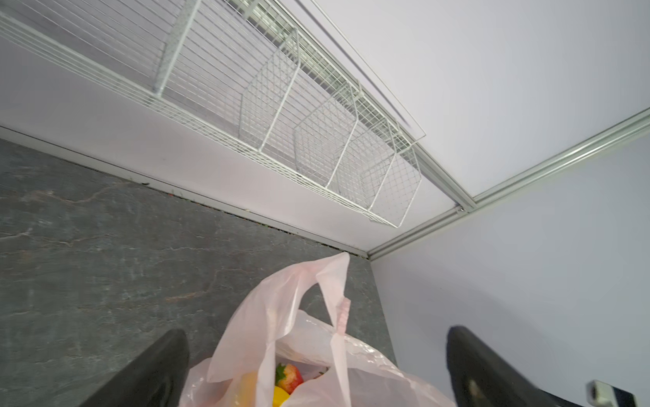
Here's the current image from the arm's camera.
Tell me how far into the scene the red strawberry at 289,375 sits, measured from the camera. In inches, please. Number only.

18.9

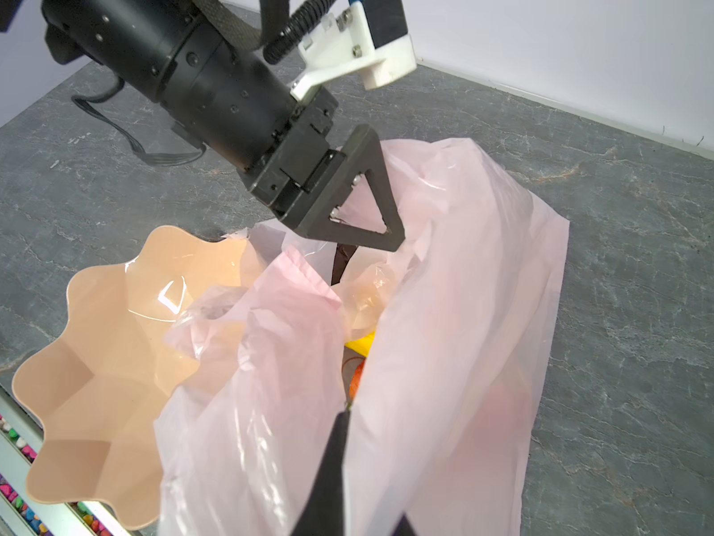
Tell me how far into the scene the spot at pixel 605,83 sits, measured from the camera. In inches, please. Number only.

17.2

